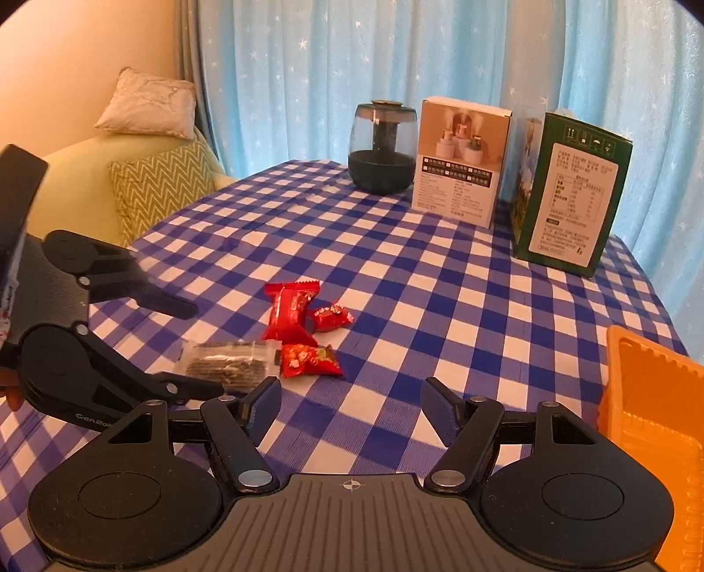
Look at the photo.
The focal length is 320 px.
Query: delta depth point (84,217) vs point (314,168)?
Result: 8 inches
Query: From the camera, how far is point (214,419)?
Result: 3 inches
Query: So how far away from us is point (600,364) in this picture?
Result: 10 inches
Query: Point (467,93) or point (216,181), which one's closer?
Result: point (467,93)
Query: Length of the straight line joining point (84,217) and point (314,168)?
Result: 36 inches
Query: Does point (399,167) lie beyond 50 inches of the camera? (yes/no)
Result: no
